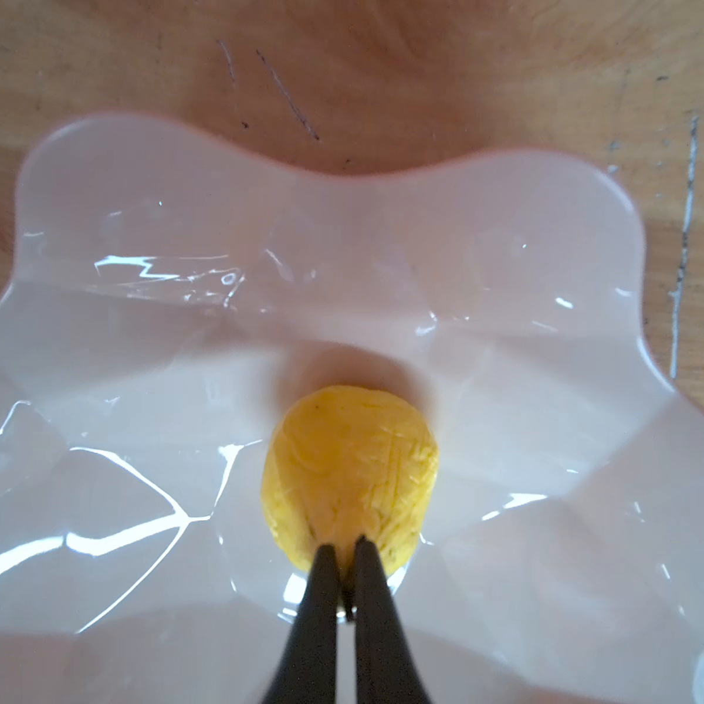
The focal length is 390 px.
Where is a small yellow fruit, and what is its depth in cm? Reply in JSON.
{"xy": [351, 470], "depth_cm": 10.2}
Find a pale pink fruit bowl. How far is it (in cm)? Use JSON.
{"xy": [34, 470], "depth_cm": 12.0}
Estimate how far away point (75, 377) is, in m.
0.113
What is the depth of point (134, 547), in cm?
14.1
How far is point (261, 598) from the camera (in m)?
0.157
